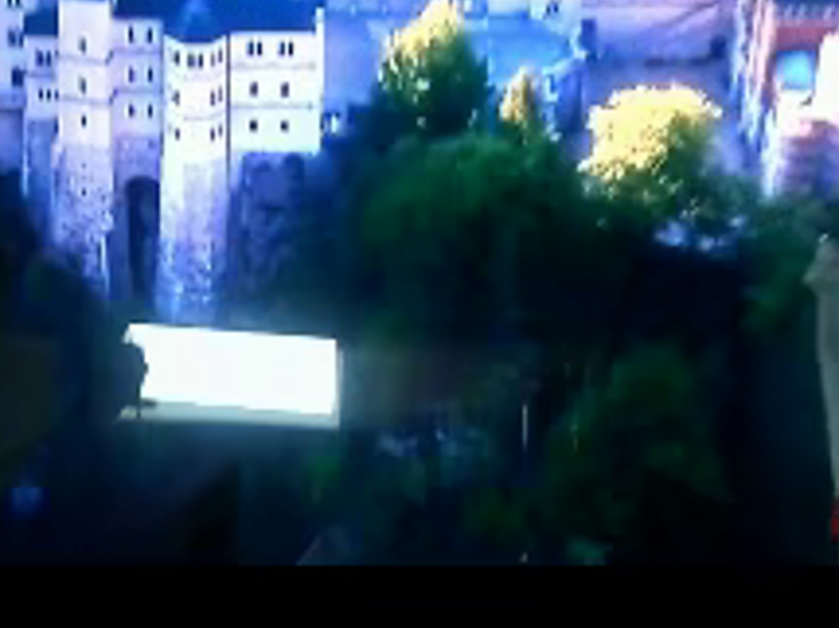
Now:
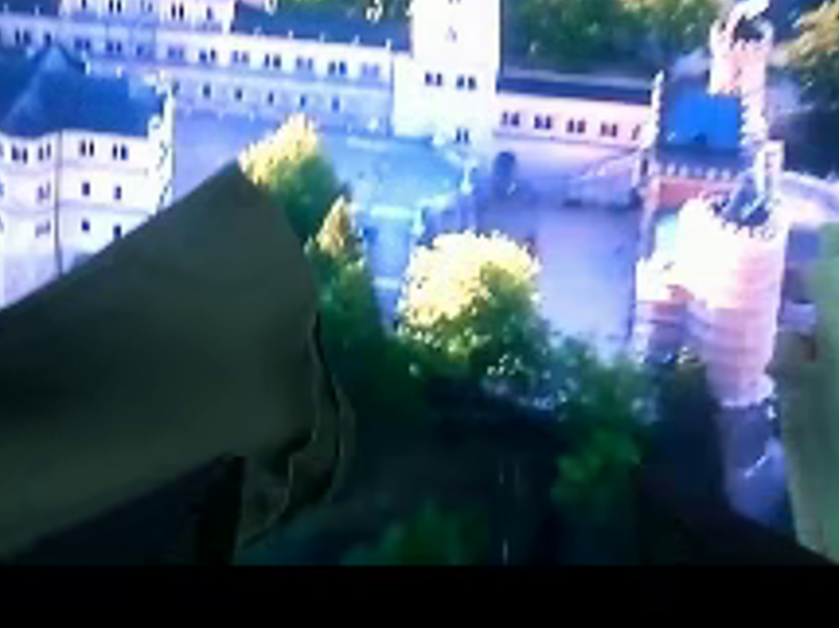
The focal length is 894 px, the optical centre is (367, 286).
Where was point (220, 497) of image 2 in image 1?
on the gripper
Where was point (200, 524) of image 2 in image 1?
on the gripper
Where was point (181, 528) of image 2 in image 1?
on the gripper
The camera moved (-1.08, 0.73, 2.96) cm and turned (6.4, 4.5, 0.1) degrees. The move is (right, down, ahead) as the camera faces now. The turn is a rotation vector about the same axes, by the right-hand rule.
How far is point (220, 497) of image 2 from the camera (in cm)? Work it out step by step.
In image 1: it moves with the camera, so can't triangulate
Depth by eye: about 14.5 cm
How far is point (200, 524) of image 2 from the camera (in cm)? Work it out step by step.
In image 1: it moves with the camera, so can't triangulate
Depth by eye: about 13.5 cm
